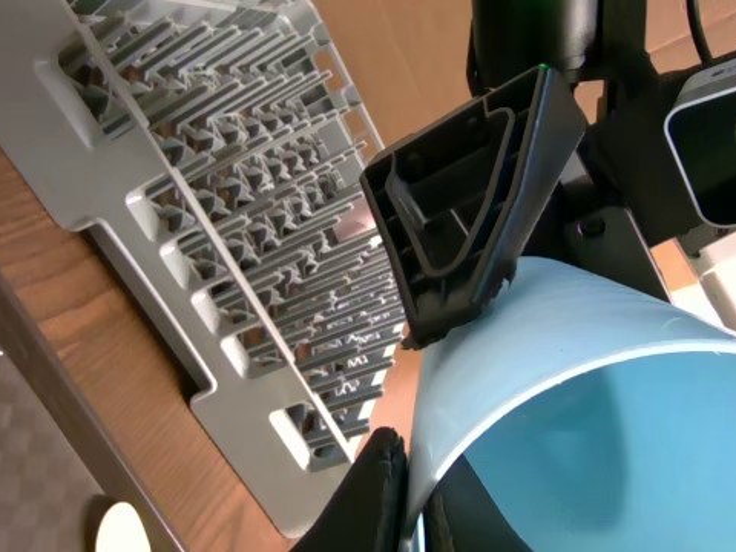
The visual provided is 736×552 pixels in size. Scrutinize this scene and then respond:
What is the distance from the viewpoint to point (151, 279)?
366mm

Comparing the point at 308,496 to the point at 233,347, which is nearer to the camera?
the point at 233,347

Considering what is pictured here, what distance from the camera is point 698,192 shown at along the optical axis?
0.135 m

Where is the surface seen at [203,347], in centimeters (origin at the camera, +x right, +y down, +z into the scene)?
(-12.2, 5.3, 38.1)

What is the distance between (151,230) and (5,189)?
92 mm

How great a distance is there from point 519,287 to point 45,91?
13.26 inches

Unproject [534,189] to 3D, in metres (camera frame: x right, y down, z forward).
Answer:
(0.038, -0.020, 0.110)

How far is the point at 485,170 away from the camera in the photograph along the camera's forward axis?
0.129 metres

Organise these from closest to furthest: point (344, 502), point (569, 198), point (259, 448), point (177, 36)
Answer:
point (344, 502) < point (569, 198) < point (259, 448) < point (177, 36)

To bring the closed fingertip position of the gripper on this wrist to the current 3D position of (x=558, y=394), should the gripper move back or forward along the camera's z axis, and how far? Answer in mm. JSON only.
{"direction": "forward", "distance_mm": 44}

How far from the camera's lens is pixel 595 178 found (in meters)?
0.151

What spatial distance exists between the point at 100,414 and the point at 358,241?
1.185ft

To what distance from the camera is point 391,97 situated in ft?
2.762

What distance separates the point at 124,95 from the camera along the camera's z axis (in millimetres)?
317

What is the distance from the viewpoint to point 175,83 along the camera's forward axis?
0.508 meters

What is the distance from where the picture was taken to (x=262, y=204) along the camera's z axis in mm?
505

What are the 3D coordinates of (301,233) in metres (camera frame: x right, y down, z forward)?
(-0.077, -0.050, 0.596)

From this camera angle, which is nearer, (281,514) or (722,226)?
(722,226)

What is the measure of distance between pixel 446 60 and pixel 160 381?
0.659 meters

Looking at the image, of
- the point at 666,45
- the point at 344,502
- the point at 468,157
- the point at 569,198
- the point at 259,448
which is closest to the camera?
the point at 344,502

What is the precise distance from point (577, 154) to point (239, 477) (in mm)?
387

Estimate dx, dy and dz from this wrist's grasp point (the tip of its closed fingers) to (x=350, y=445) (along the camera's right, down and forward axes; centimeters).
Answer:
(-2.1, 10.8, 32.4)

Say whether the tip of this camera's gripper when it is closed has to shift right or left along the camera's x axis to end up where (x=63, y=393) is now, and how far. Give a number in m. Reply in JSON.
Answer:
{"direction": "left", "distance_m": 0.191}

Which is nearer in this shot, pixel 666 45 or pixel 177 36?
pixel 177 36

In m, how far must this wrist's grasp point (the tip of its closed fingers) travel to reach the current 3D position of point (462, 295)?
0.034

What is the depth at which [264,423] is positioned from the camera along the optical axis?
15.65 inches

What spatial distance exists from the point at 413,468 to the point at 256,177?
54.0cm
